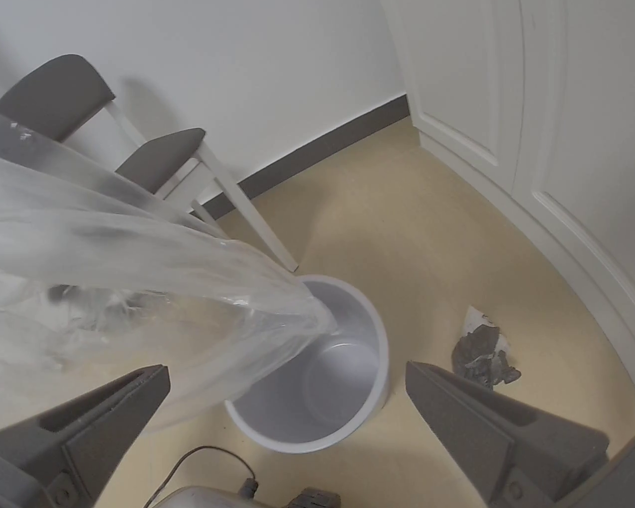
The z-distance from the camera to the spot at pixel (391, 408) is 0.432 m.
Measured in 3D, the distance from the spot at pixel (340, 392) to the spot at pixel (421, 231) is 0.416 m.
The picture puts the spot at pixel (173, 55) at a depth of 0.549 m.
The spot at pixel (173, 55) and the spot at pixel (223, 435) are 1.019 m apart.
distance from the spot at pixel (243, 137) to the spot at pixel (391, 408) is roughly 0.872 m
